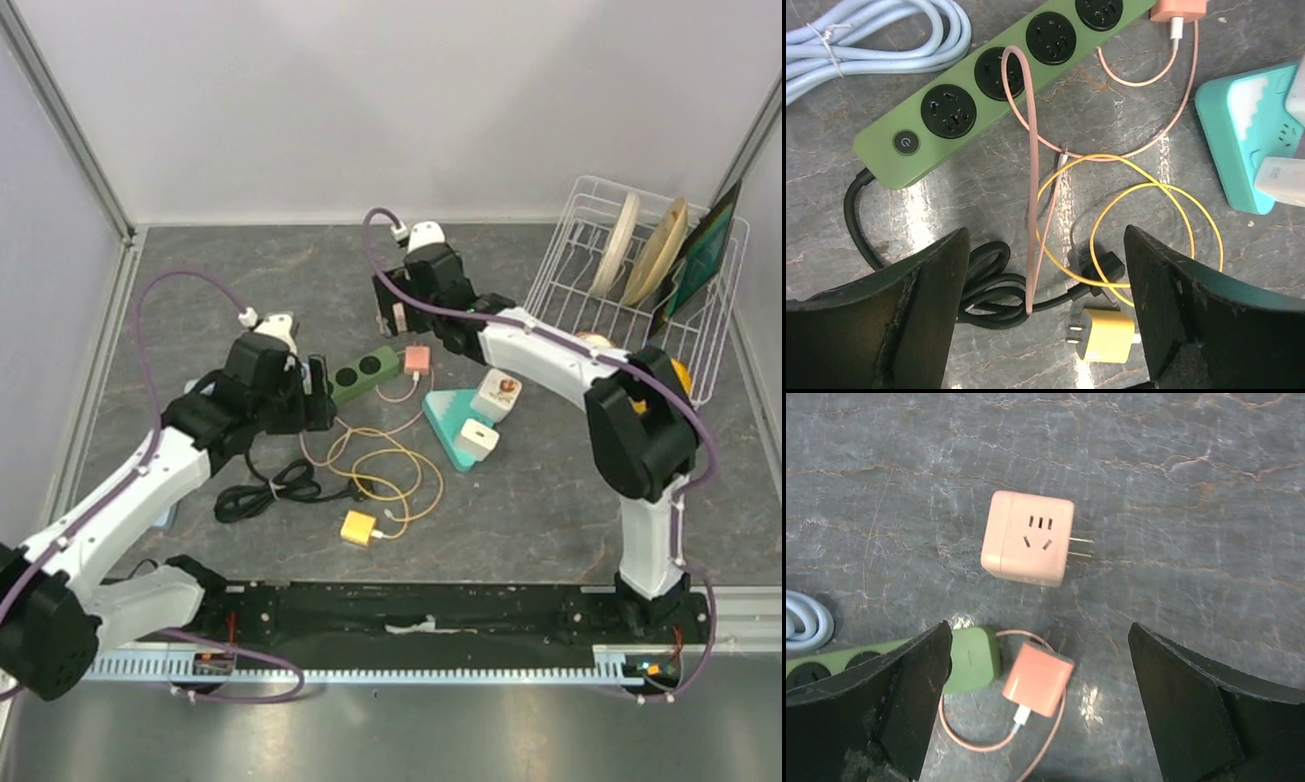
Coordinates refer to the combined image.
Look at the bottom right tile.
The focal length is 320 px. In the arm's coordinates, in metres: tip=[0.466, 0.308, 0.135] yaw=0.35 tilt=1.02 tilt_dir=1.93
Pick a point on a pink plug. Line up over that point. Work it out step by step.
Pink plug: pixel (1037, 683)
Where the gripper would land: (1044, 635)
Gap right in the picture ≈ -0.004 m
Gap up in the picture ≈ -0.036 m
Picture right, in the arm's axes = (cos(yaw), sin(yaw)) = (cos(0.35), sin(0.35)) = (0.939, 0.343)
Picture up, in the arm's axes = (-sin(yaw), cos(yaw)) = (-0.343, 0.939)
Move = gap right × picture right + gap up × picture up = -0.004 × (0.939, 0.343) + (-0.036) × (-0.343, 0.939) = (0.009, -0.035) m
Goal = tip + move = (0.466, 0.308) + (0.009, -0.035) = (0.475, 0.273) m
Length of the move = √(0.009² + (-0.035)²) = 0.036 m
Lined up before moving (within 0.02 m)? 0.036 ≥ 0.02, so no
